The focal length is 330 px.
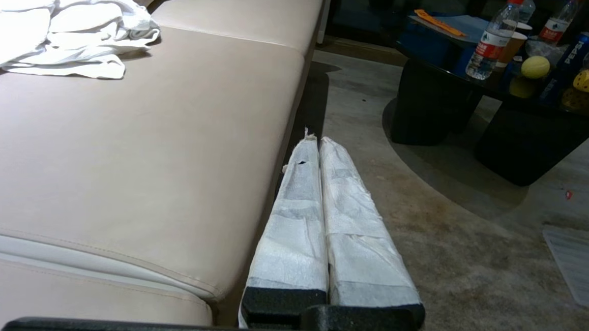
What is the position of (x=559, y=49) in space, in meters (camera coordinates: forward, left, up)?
(1.134, -0.896, 0.393)

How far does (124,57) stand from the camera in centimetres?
68.9

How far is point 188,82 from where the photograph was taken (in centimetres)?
64.7

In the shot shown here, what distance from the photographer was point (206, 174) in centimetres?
45.6

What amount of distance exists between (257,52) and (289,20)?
1.076ft

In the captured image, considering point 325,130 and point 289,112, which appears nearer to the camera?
point 289,112

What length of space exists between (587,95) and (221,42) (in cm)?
104.4

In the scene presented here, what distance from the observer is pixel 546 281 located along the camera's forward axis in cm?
97.1

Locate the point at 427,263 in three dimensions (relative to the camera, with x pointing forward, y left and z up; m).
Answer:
(0.957, -0.381, -0.284)

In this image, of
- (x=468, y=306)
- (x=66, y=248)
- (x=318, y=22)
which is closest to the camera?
(x=66, y=248)

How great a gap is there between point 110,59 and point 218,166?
0.374m

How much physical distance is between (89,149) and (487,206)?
1.237 m

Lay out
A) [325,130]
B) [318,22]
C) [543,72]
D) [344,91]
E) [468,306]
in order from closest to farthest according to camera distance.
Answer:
[468,306] < [543,72] < [318,22] < [325,130] < [344,91]

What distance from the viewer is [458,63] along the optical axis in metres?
1.019

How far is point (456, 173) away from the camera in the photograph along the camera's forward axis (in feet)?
4.338

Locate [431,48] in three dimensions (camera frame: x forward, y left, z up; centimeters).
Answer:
(110.4, -45.3, 39.0)

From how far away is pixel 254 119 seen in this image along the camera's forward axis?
58.8 cm

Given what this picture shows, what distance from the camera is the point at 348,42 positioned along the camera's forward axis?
93.40 inches

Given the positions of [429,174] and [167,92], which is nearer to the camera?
[167,92]

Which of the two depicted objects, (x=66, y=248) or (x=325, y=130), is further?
(x=325, y=130)

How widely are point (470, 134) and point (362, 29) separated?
1.197m

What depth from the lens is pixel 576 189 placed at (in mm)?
1363

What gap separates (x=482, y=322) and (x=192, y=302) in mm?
820
